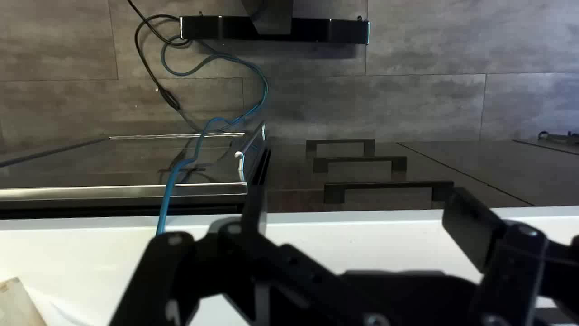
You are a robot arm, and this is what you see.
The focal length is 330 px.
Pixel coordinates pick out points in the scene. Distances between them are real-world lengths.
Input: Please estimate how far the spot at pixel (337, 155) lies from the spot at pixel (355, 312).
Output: About 35.4 inches, straight-line.
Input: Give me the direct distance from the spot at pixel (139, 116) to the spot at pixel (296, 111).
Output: ~23.6 inches
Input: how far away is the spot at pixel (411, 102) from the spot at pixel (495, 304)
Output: That's roughly 49.9 inches.
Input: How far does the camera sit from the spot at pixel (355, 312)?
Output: The spot at pixel (355, 312) sits about 2.8 inches away.
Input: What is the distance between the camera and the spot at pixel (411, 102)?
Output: Looks like 49.1 inches.
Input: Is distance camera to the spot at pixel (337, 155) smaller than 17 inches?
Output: nope
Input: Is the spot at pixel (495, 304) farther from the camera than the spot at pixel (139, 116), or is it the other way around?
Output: The more distant is the spot at pixel (139, 116).
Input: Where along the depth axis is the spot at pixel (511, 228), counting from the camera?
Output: 4.7 inches, roughly.
